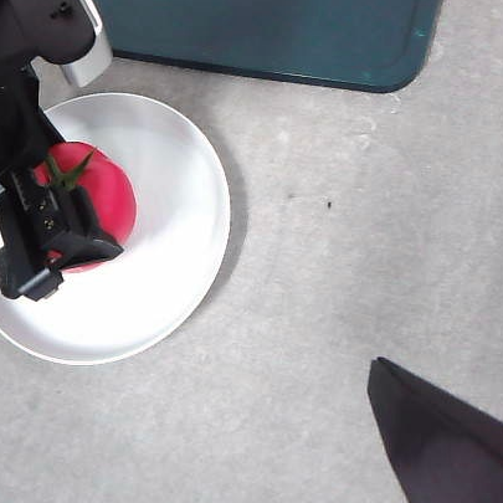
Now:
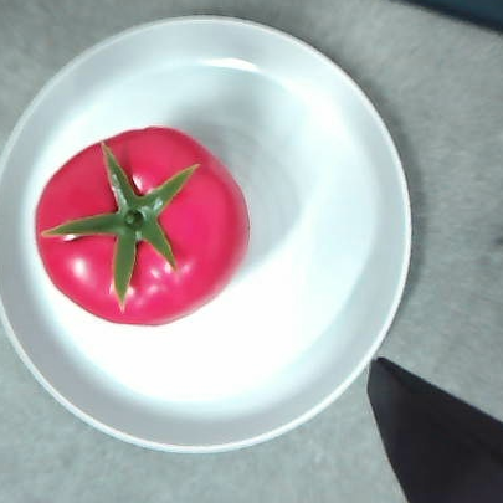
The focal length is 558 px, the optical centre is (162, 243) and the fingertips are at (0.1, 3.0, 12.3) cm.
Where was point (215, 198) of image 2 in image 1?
[108, 171]
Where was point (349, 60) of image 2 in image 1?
[187, 108]
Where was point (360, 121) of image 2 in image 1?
[194, 137]
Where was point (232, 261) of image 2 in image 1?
[121, 220]
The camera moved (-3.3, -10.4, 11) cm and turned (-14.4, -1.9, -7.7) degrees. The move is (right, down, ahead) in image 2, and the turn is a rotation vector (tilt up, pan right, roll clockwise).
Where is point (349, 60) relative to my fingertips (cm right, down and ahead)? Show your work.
Match in image 1: (187, 108)
Lens distortion: small
Without the rotation = (187, 108) rotated by (14.4, 1.9, 7.7) degrees = (239, -47)
Parallax in x = 239 − 349 = -110 px
Pixels from centre = 239 − 162 = 77 px
Depth = (focal length × move right − pixels from centre × move ahead) / parallax = (558 × (-3.3) − 77 × 11) / (-110) = (-1841.4 − 847) / (-110) = -2688.4 / (-110) = 24.4 cm
Right of the camera = (x − centre x) × depth / focal length = (349 − 162) × 24.4 / 558 = 8.2 cm
Down from the camera = (y − centre y) × depth / focal length = (60 − 243) × 24.4 / 558 = -8.0 cm
From the fingertips = (right, down, depth) − fingertips = (8.2, -8.0, 24.4) − (0.1, 3.0, 12.3) = (8.1, -11.0, 12.1) cm
Between the fingers? no
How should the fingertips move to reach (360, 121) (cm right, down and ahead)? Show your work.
Match in image 1: (194, 137)
Lens distortion: small
Without the rotation = (194, 137) rotated by (14.4, 1.9, 7.7) degrees = (241, -12)
Parallax in y = -12 − 121 = -133 px
Pixels from centre = -12 − 243 = -255 px
Depth = (focal length × move down − pixels from centre × move ahead) / parallax = (558 × (-10.4) − (-255) × 11) / (-133) = (-5803.2 − (-2805)) / (-133) = -2998.2 / (-133) = 22.5 cm
Right of the camera = (x − centre x) × depth / focal length = (360 − 162) × 22.5 / 558 = 8.0 cm
Down from the camera = (y − centre y) × depth / focal length = (121 − 243) × 22.5 / 558 = -4.9 cm
From the fingertips = (right, down, depth) − fingertips = (8.0, -4.9, 22.5) − (0.1, 3.0, 12.3) = (7.9, -7.9, 10.2) cm
Between the fingers? no
